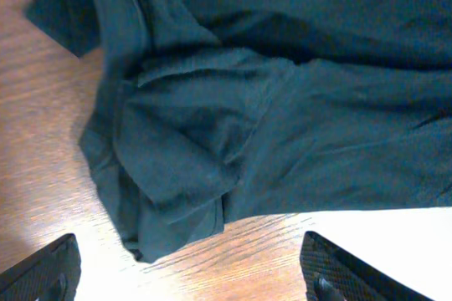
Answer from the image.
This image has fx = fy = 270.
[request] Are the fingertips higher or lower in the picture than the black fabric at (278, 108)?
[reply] Lower.
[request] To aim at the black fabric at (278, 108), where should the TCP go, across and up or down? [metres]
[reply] 0.057 m right / 0.019 m up.
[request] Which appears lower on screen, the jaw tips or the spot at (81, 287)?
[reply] The spot at (81, 287).
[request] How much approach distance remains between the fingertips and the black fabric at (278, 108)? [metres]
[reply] 0.101 m.
